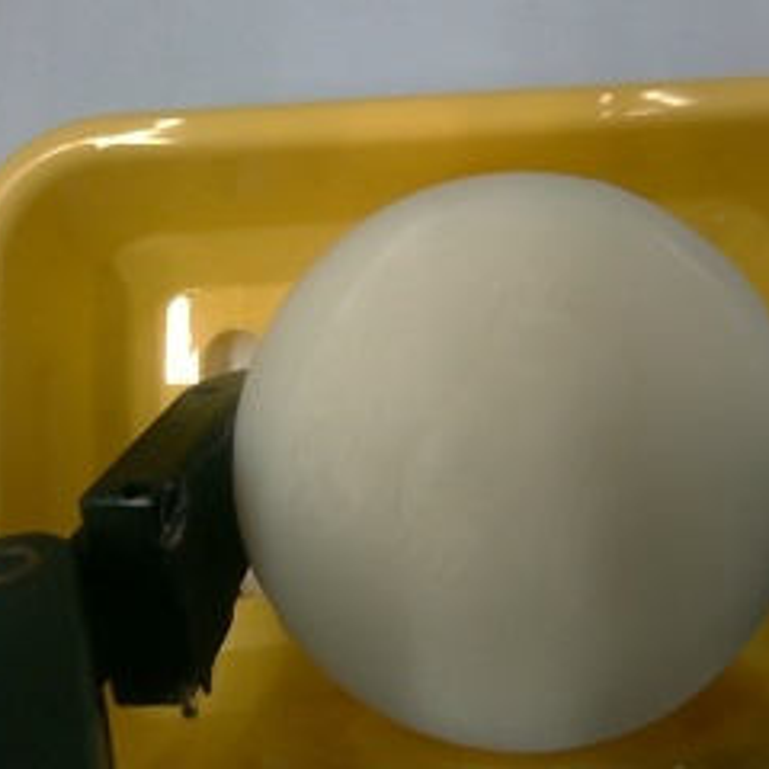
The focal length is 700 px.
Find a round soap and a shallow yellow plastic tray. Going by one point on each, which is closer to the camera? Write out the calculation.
Round soap: pixel (520, 427), depth ≈ 6.1 cm
Shallow yellow plastic tray: pixel (152, 219), depth ≈ 10.4 cm
Depths: 6.1 < 10.4
Closer to the camera: round soap
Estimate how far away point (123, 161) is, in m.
0.093
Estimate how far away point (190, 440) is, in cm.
6.8
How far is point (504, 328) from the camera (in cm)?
6.1
